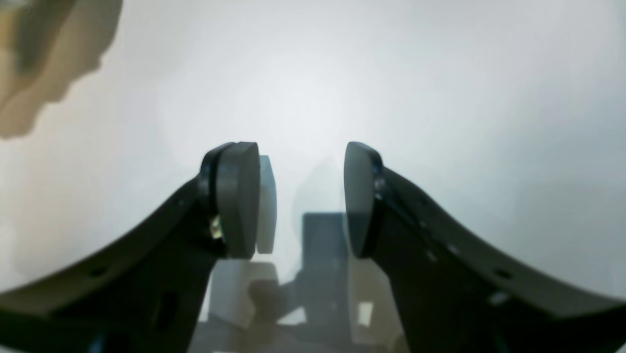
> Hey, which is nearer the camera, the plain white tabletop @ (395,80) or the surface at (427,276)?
The surface at (427,276).
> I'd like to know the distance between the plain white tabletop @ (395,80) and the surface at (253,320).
14.5 centimeters.
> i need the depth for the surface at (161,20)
14.6 centimeters.
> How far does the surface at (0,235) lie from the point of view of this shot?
14.7 centimeters.
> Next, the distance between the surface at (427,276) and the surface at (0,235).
21.4 centimeters.
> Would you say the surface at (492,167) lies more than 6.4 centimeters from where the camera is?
Yep.
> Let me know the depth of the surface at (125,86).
14.6 centimeters.
